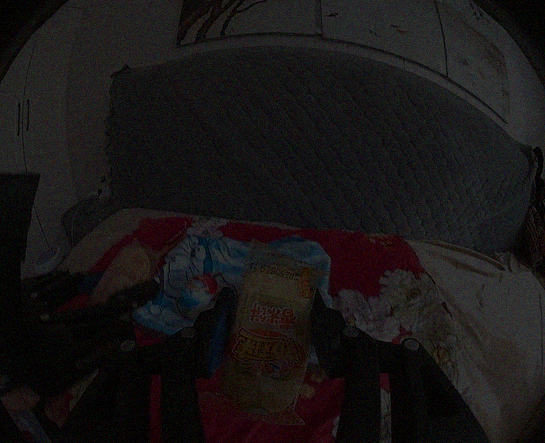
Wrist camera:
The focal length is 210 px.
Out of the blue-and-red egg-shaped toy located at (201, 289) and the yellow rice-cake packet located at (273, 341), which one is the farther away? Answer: The blue-and-red egg-shaped toy
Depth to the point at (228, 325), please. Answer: 3.7 inches
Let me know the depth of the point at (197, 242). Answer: 17.1 inches
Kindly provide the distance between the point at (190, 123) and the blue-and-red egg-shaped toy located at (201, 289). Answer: 20.8 inches
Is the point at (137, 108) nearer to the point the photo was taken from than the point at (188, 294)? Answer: No
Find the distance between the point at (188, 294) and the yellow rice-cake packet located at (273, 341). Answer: 9.7 inches
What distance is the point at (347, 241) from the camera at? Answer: 19.7 inches
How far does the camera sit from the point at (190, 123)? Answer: 21.8 inches
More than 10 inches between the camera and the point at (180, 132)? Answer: Yes
